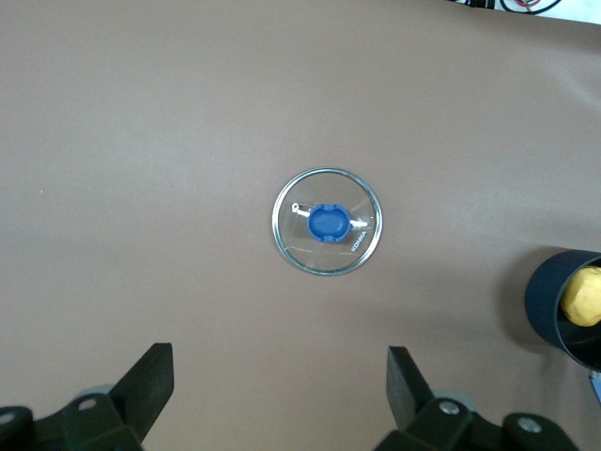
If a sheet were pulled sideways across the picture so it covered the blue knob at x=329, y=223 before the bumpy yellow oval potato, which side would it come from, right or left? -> left
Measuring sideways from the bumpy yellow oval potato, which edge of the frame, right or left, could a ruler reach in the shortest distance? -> right
